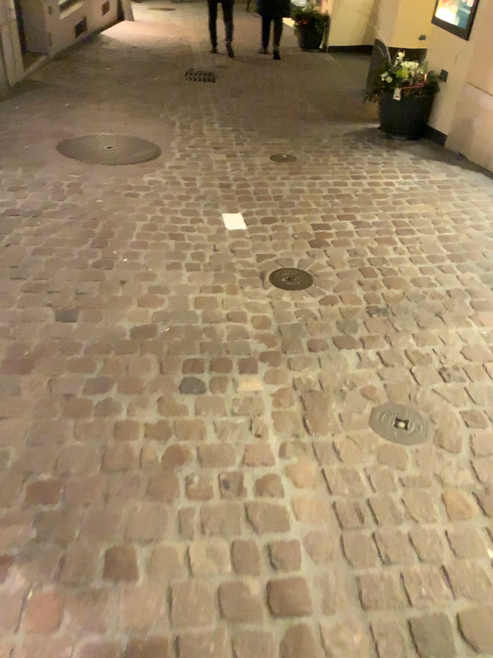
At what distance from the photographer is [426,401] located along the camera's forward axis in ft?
6.06

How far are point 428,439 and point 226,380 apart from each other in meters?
0.69

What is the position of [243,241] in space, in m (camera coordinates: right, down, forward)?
(-0.01, -0.41, 2.80)

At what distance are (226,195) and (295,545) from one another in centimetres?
238

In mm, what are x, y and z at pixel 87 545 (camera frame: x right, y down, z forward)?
(-386, 544, 1325)

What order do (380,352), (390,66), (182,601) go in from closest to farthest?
(182,601) → (380,352) → (390,66)

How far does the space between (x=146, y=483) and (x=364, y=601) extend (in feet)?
2.07

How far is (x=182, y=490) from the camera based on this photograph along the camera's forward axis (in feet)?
4.87

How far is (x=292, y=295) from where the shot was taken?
239cm

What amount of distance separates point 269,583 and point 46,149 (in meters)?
3.42

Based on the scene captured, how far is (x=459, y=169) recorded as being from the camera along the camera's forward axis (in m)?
3.97

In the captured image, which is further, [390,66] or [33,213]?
[390,66]

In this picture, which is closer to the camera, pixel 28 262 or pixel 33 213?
pixel 28 262

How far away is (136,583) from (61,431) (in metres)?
0.55

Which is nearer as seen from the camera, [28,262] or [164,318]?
[164,318]

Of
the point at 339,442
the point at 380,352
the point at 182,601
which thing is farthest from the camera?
the point at 380,352

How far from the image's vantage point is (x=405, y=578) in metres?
1.31

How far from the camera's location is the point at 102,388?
1.81m

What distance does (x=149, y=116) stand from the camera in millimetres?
4777

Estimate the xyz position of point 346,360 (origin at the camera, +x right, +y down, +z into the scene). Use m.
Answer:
(0.38, 0.14, 2.02)

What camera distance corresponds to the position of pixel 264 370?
76.8 inches

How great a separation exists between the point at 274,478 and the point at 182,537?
1.05 ft

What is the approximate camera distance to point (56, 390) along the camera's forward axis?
178cm
